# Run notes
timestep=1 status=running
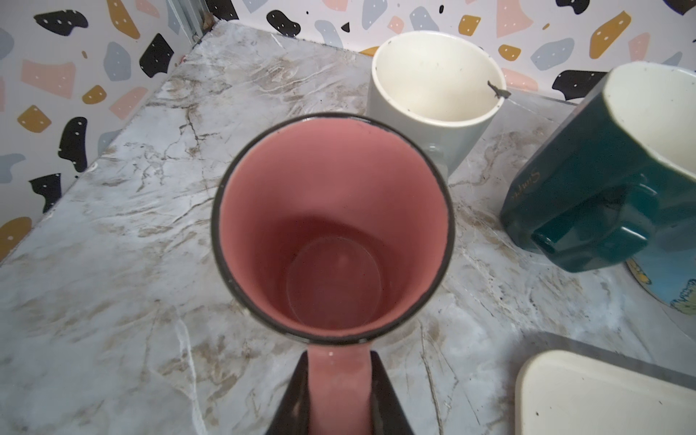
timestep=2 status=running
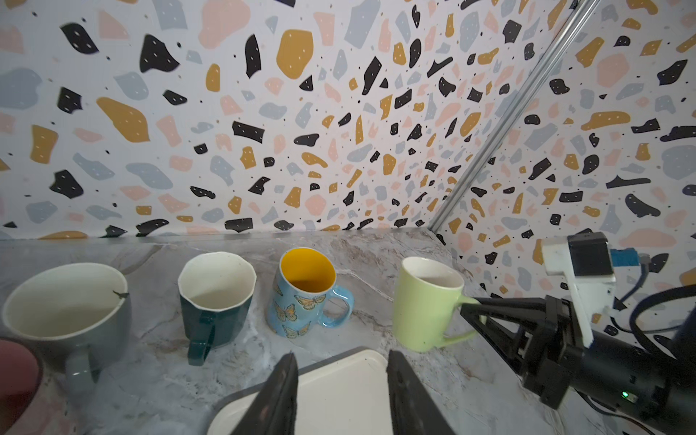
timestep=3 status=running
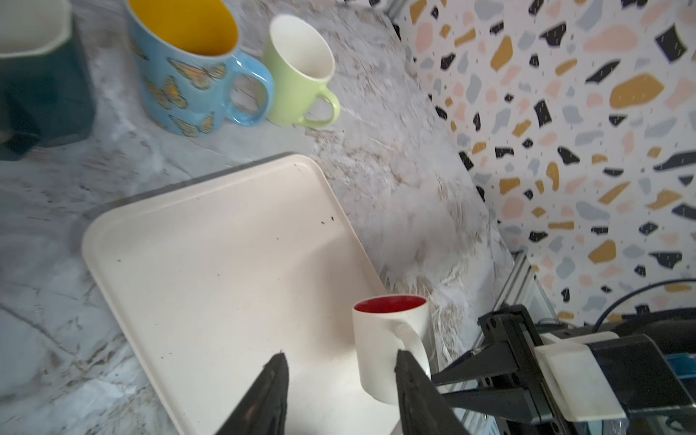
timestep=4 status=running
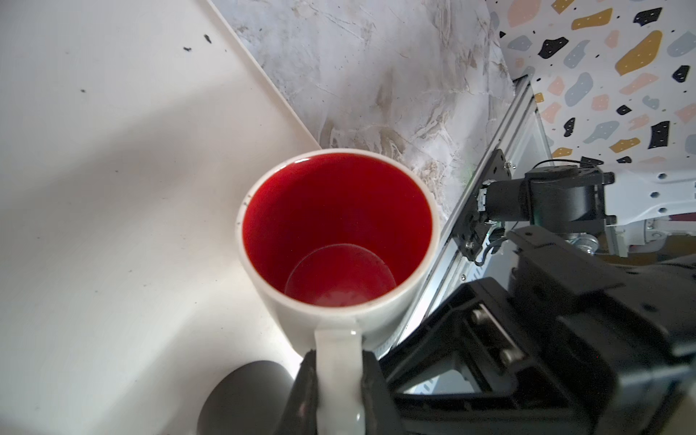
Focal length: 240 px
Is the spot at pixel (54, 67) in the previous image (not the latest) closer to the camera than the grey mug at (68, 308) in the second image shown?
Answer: yes
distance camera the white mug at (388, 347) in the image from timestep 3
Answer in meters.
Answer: 0.222 meters
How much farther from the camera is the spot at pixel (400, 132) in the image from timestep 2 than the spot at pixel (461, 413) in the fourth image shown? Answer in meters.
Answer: 0.485 meters
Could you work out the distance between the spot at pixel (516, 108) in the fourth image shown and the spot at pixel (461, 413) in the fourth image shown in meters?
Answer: 0.595 meters
